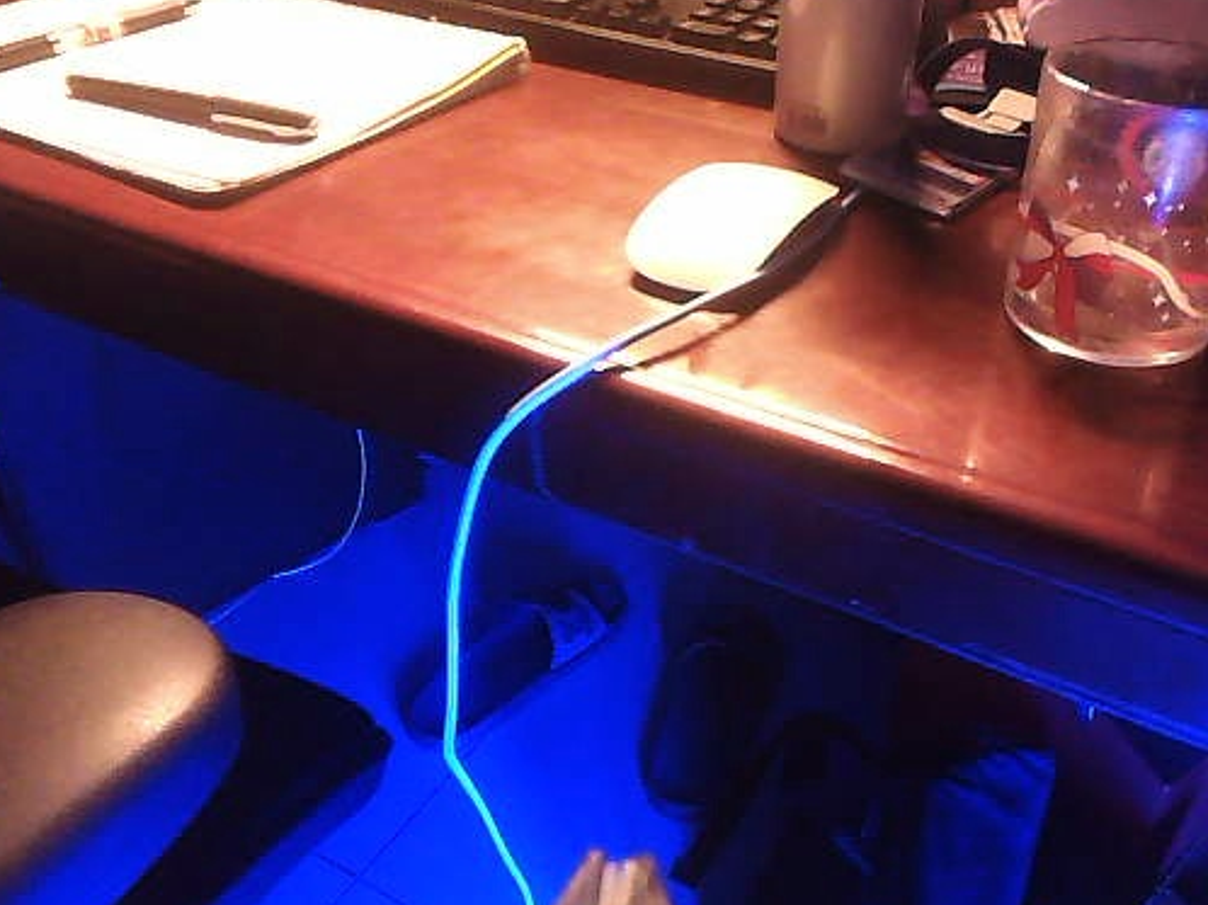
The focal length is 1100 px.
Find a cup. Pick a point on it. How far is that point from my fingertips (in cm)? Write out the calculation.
Where the fingertips would meet: at (618, 873), depth ≈ 9.5 cm
Cup: at (1155, 144), depth ≈ 34.1 cm
Forward = object depth − fingertip depth = 34.1 − 9.5 = 24.6 cm
Right of the fingertips ≈ 14.2 cm
Down from the fingertips ≈ -12.7 cm
Distance = √(forward² + right² + down²) = √(24.6² + 14.2² + (-12.7)²) = 31.1 cm
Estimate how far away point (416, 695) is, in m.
1.27
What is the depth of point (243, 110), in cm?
51.4
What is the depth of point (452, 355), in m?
0.39
